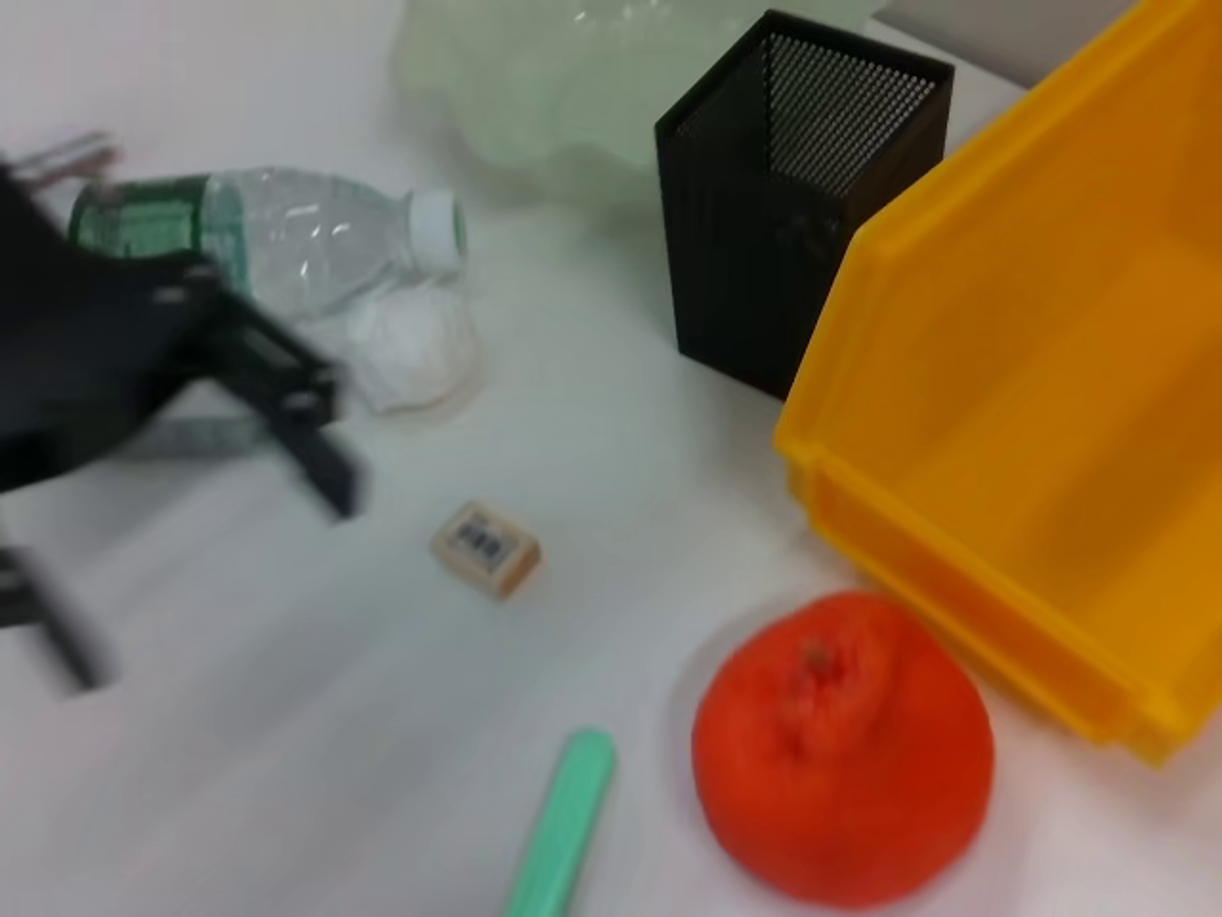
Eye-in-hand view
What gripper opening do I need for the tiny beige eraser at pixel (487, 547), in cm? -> 3.7 centimetres
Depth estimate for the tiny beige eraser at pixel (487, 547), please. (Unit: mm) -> 404 millimetres
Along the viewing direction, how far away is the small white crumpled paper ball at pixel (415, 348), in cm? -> 43.0 centimetres
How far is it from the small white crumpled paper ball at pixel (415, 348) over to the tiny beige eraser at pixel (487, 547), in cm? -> 8.2 centimetres
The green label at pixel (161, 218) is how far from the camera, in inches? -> 17.9 inches
